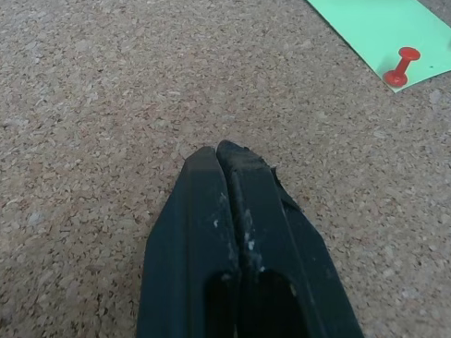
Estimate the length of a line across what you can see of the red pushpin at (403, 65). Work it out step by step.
Real span ~ 1.5 cm
Endpoints: (391, 86), (414, 48)
Span in the image = sqrt((414 - 391)**2 + (86 - 48)**2) = 44 px
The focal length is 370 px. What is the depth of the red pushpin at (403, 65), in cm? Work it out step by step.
Depth = focal length * real span / span in the image = 370 * 1.5 / 44 = 12.6 cm
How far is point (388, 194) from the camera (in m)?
0.104
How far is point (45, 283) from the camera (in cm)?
8.4
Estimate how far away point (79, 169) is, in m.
0.102
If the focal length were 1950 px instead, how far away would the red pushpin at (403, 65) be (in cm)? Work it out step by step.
Depth = focal length * real span / span in the image = 1950 * 1.5 / 44 = 66.5 cm
